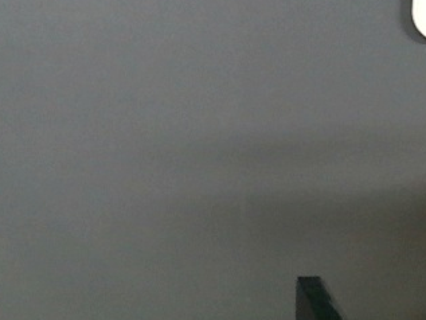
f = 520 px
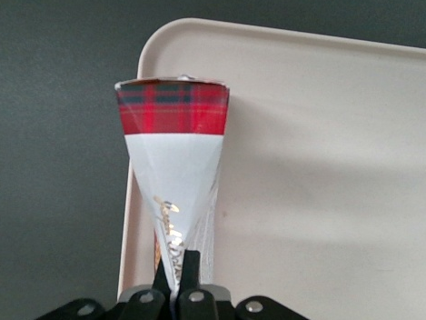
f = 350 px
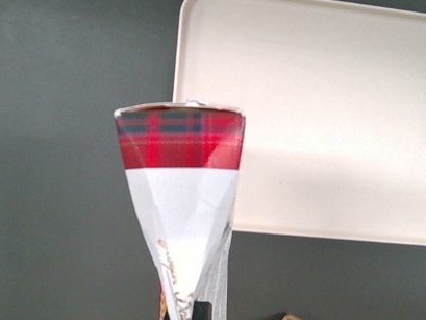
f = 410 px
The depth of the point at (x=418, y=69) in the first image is 58.6 cm.
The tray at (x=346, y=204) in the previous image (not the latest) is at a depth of 25.7 cm.
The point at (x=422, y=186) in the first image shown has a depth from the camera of 62.7 cm.
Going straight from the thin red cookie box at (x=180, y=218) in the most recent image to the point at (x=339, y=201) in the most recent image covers 38.3 cm.
